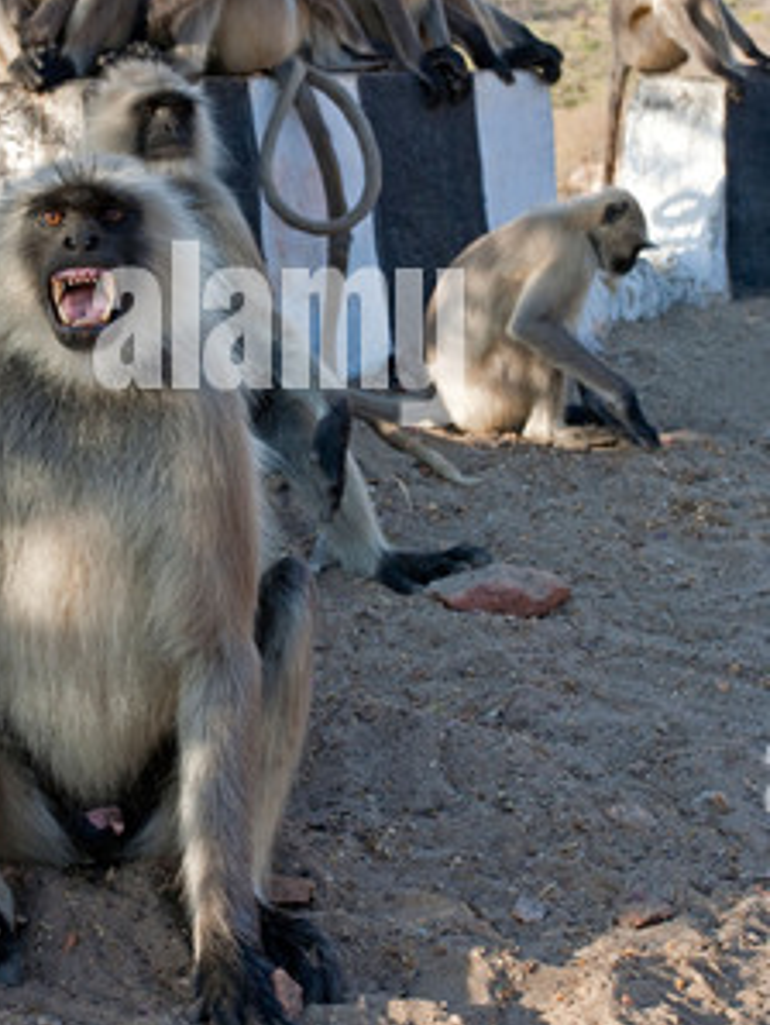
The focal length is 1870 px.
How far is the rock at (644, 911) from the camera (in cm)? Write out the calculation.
Edge pixels: (615, 919), (674, 908)
True span ≈ 8.9 cm
Apparent span = √((674 - 615)² + (919 - 908)²) = 60 px
Depth = focal length · true span / apparent span = 1870 · 8.9 / 60 = 277.4 cm
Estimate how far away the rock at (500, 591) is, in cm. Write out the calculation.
Edge pixels: (433, 585), (569, 600)
True span ≈ 31.2 cm
Apparent span = √((569 - 433)² + (600 - 585)²) = 137 px
Depth = focal length · true span / apparent span = 1870 · 31.2 / 137 = 425.9 cm
